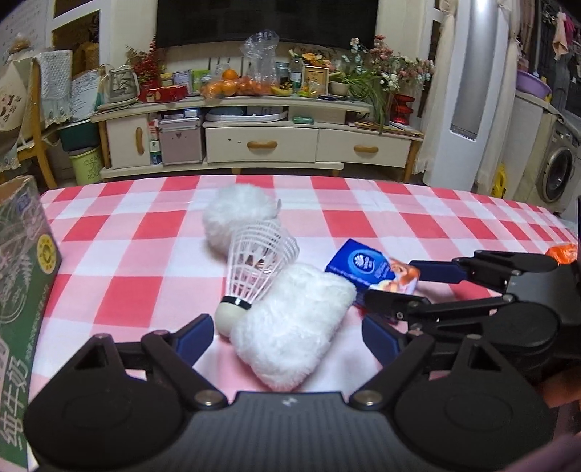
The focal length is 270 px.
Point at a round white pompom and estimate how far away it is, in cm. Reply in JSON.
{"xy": [239, 203], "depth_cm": 21.1}
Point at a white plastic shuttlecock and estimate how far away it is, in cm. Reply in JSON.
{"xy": [263, 248], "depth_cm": 18.2}
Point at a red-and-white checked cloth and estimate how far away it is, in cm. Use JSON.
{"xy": [140, 269], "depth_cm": 21.3}
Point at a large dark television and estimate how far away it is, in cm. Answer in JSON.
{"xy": [329, 23], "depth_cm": 95.7}
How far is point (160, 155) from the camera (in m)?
1.112
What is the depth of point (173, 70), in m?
1.061
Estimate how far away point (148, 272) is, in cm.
21.1
